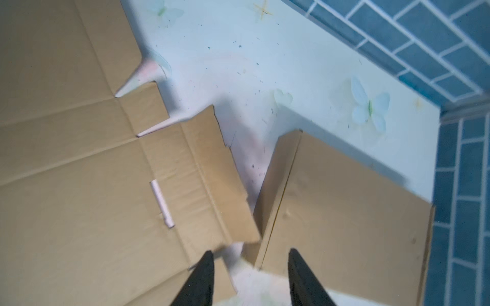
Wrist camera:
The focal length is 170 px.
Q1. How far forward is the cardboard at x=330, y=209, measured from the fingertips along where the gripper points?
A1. 10.9 cm from the fingertips.

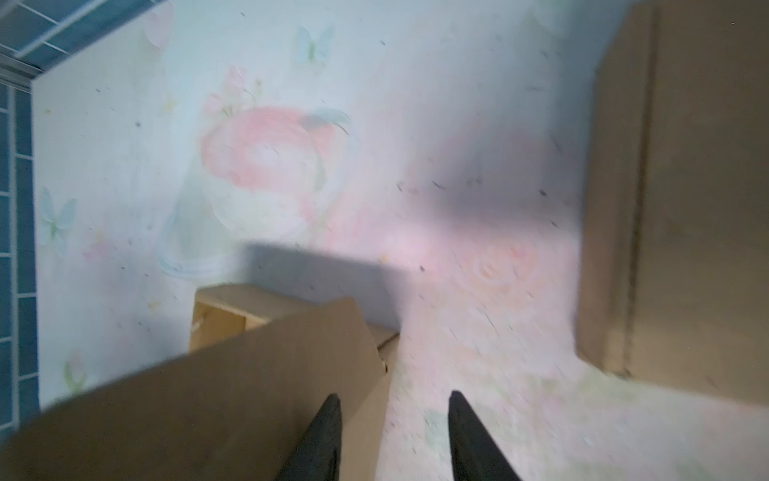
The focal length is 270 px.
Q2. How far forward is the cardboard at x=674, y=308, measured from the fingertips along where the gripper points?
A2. 3.2 cm from the fingertips.

